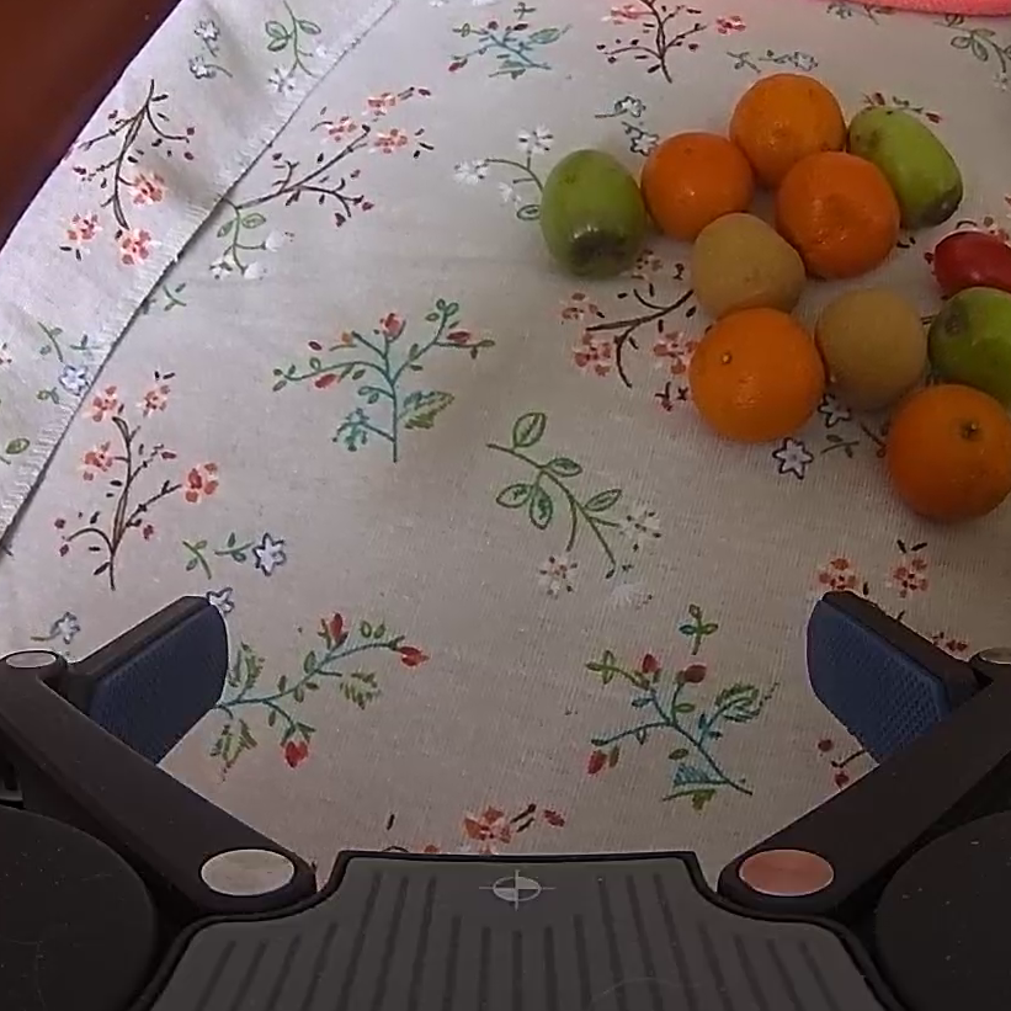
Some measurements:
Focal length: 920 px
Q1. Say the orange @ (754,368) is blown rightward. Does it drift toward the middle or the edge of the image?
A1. the edge

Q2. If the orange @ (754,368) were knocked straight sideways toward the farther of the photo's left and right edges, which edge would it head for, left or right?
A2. left

